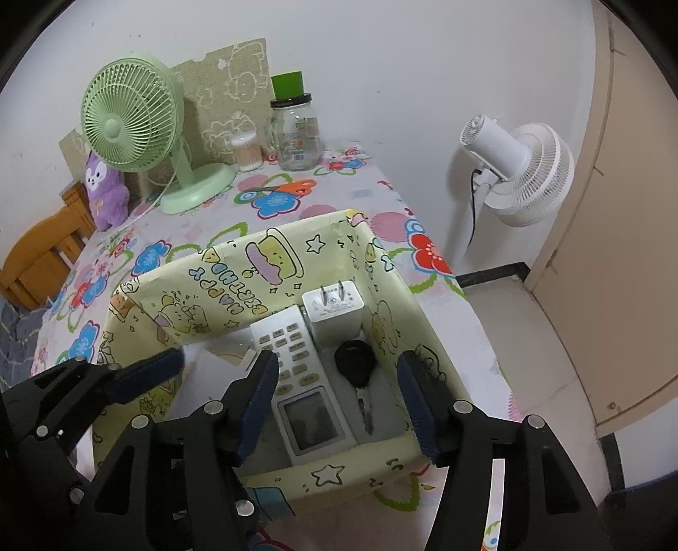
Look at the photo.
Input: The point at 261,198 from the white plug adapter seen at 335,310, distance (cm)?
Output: 29.0
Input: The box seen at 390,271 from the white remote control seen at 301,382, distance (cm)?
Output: 9.4
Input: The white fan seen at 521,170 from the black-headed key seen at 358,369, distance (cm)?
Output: 56.3
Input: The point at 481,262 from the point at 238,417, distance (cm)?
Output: 115.4
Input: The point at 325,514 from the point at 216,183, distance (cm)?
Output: 51.3
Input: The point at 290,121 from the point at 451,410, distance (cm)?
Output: 45.4
